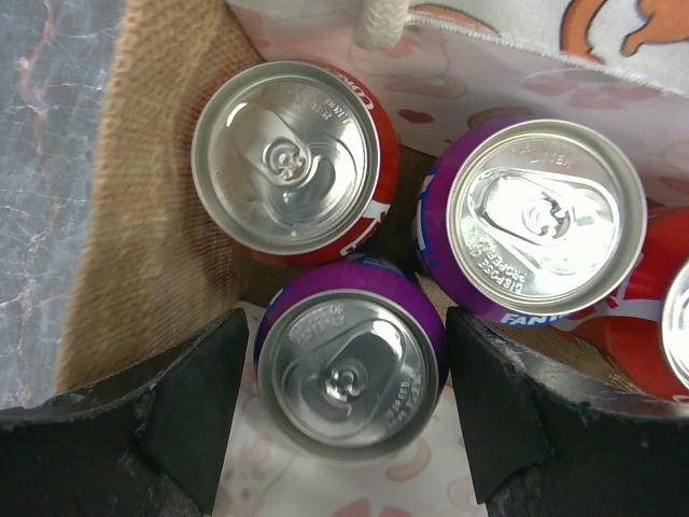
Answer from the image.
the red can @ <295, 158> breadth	2.3 inches
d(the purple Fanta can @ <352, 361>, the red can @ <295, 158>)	2.3 inches
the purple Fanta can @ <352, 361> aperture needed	2.2 inches
